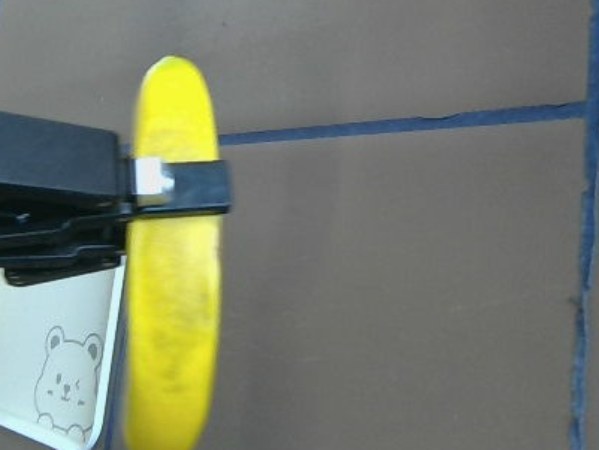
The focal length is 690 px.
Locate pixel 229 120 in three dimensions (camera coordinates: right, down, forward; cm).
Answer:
(-6.1, -9.2, 59.8)

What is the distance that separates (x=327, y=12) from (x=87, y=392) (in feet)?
1.364

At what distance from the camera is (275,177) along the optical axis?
55.3cm

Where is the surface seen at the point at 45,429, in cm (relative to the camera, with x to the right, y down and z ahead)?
(-25.6, 20.6, 69.3)

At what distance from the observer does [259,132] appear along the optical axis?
0.572 m

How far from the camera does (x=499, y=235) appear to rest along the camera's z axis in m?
0.431

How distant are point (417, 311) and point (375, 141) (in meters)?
0.124

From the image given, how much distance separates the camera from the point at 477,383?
426 mm

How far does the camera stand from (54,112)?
78.7cm

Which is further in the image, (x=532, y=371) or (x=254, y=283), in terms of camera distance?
(x=254, y=283)

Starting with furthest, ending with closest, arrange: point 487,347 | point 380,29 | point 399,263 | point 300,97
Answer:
point 300,97 > point 380,29 > point 399,263 > point 487,347

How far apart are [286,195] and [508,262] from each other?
0.186 m

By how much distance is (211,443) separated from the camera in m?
0.553

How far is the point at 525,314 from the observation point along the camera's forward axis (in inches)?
16.31

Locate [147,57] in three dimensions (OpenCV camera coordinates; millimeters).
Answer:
(-155, -171, 688)

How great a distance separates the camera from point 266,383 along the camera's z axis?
527 millimetres

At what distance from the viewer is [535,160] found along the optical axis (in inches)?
16.66

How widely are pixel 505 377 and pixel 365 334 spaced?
0.099 meters

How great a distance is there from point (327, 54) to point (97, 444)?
0.408 meters

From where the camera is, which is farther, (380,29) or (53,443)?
(53,443)

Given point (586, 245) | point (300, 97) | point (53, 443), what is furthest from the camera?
point (53, 443)

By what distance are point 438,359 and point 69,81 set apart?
547mm

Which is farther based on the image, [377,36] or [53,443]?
[53,443]
